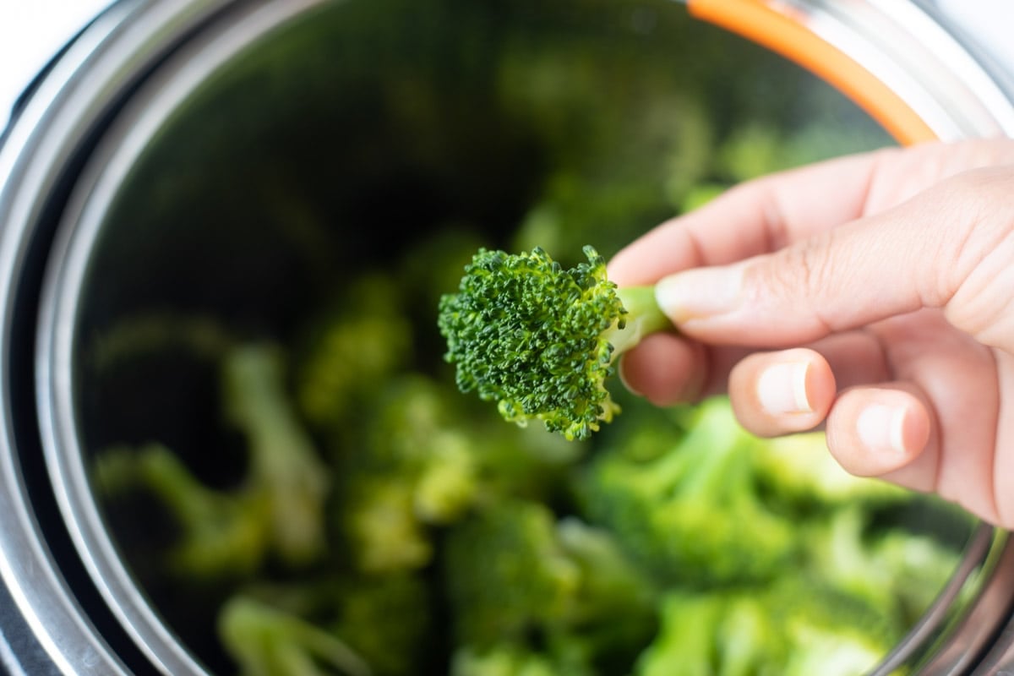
Determine the physical width of the broccoli floret held in hand seen at (543,335). Round it. Answer: 3 centimetres
